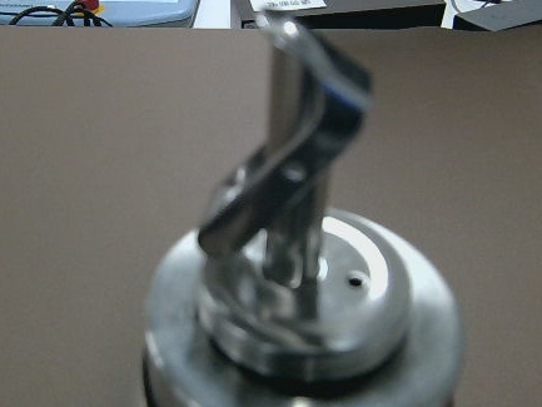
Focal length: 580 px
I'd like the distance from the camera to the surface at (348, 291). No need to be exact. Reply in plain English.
Looking through the camera, the surface at (348, 291) is about 7 in away.
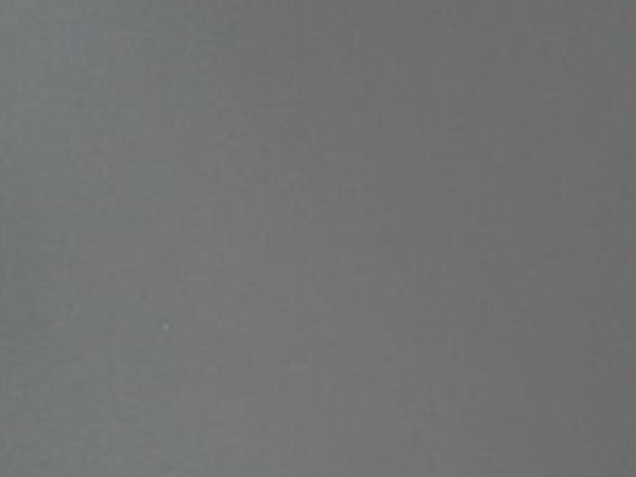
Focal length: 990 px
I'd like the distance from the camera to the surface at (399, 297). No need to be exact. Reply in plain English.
Looking through the camera, the surface at (399, 297) is about 13 in away.
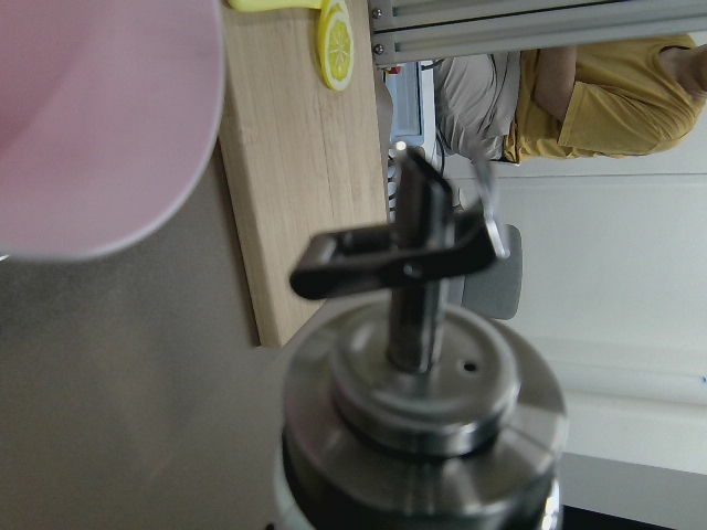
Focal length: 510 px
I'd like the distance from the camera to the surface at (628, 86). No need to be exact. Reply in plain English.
Looking through the camera, the surface at (628, 86) is about 49 in away.
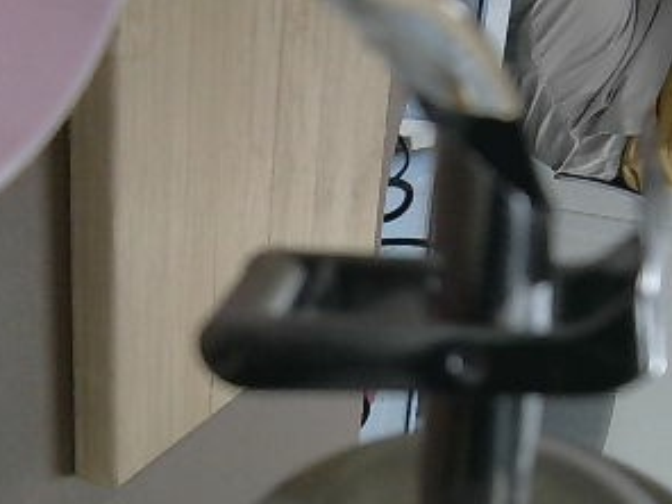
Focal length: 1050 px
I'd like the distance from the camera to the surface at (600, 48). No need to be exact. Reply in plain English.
Looking through the camera, the surface at (600, 48) is about 54 in away.
